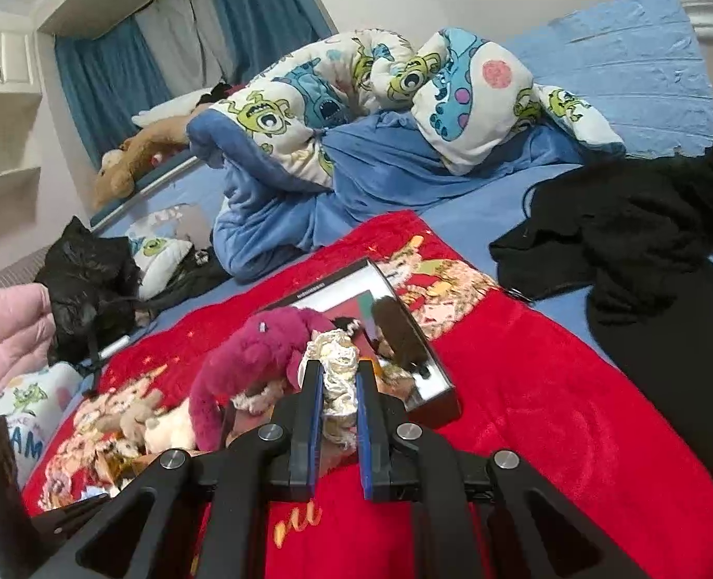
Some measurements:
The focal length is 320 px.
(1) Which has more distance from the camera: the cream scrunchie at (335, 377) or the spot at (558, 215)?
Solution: The spot at (558, 215).
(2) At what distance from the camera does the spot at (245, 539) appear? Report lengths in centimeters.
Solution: ~4.2 centimeters.
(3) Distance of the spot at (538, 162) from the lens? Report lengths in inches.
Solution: ~26.6 inches.
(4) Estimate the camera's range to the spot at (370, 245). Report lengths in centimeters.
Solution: ~64.7 centimeters.
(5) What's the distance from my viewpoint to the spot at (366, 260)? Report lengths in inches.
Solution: ~19.6 inches.
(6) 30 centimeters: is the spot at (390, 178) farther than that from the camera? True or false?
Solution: True.
